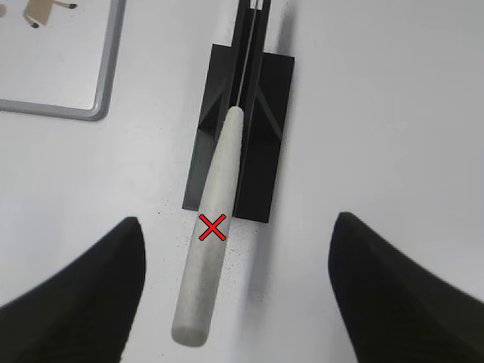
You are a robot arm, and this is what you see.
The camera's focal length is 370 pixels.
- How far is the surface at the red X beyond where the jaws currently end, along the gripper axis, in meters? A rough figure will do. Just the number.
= 0.06
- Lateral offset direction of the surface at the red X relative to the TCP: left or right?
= left
